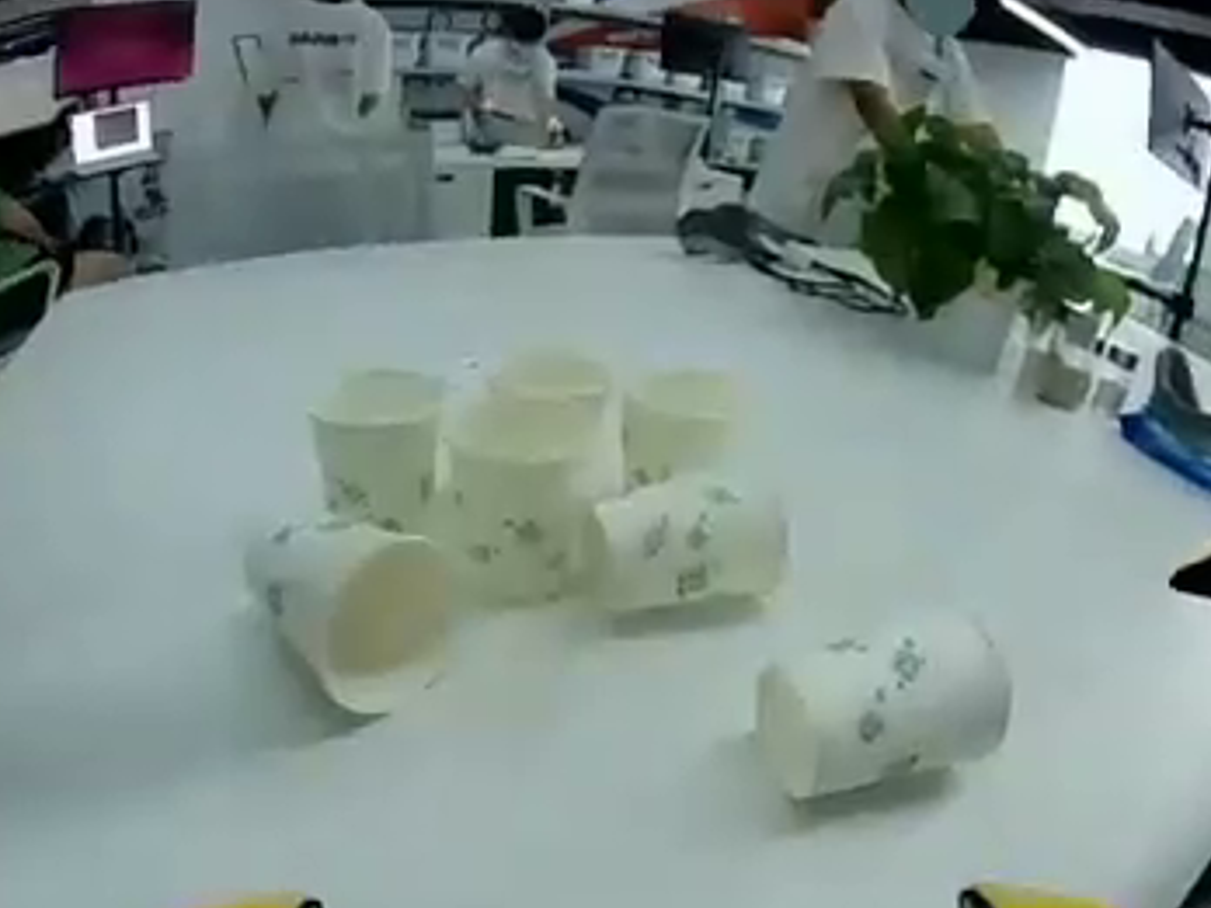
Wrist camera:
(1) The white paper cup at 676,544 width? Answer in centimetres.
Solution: The white paper cup at 676,544: about 5.5 centimetres.
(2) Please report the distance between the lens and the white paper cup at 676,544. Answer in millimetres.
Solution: The camera is 329 millimetres from the white paper cup at 676,544.
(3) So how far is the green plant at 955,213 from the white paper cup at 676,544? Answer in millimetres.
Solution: Looks like 610 millimetres.
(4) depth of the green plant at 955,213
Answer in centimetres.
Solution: That's 68.8 centimetres.
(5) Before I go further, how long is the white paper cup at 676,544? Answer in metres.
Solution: Probably 0.092 metres.
